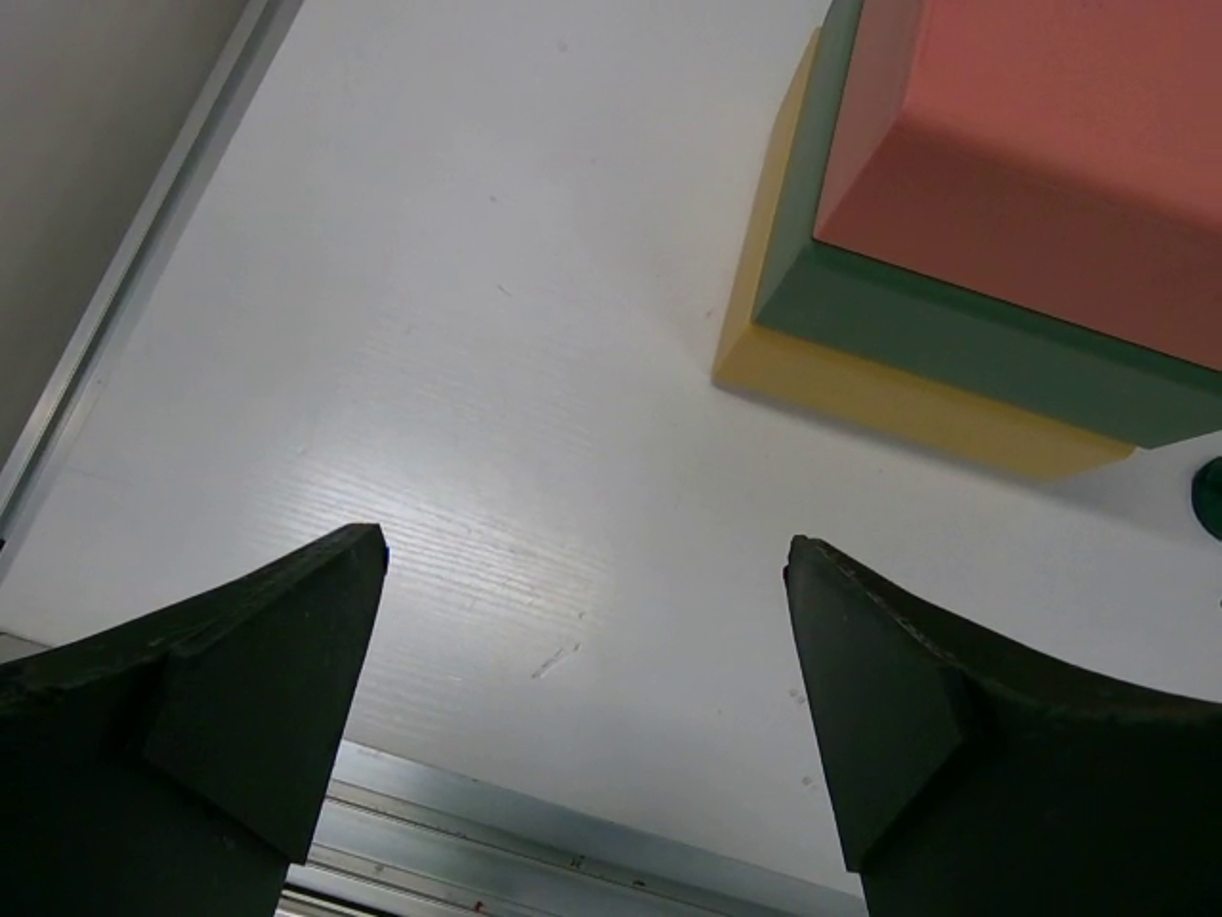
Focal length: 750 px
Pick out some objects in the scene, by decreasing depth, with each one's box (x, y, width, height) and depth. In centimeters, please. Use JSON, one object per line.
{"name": "dark green round object", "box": [1191, 457, 31, 84], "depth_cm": 42.6}
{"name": "yellow block", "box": [714, 32, 420, 448], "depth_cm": 36.8}
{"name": "green block", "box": [754, 0, 468, 447], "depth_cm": 29.0}
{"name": "red block", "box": [813, 0, 409, 369], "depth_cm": 20.4}

